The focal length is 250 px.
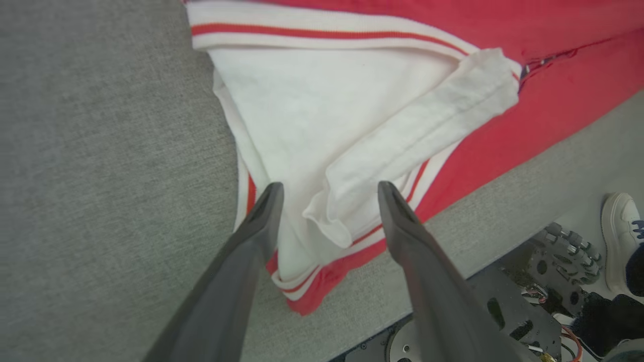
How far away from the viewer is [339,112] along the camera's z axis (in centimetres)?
12.3

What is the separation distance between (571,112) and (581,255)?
38.6cm

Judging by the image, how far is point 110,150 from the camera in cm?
10.7

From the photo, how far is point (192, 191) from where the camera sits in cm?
11.5

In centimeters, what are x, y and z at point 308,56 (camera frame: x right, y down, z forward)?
(-0.6, -5.5, 11.7)

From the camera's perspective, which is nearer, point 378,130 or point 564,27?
point 378,130

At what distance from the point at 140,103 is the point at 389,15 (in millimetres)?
129

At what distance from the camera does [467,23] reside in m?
0.14

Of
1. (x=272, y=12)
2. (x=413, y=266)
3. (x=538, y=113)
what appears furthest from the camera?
(x=538, y=113)

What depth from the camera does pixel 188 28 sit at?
0.11 metres

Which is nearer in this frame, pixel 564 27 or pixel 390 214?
pixel 390 214

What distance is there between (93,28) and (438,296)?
16.9 cm

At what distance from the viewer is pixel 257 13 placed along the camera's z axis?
0.10 metres

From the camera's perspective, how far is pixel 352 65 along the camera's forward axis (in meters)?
0.12

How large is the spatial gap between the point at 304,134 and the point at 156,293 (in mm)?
104

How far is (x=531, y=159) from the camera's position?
171 millimetres

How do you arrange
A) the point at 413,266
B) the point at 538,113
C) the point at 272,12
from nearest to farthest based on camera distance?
the point at 413,266, the point at 272,12, the point at 538,113

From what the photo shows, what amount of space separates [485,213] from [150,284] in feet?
0.65

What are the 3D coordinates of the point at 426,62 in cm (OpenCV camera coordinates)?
(5.6, -5.9, 13.1)

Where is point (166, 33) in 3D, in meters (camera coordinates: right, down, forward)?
(-0.072, -0.064, 0.111)

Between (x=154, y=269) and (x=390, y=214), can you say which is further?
(x=154, y=269)

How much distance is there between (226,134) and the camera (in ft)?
0.39

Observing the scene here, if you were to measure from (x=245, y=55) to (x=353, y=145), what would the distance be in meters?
0.06
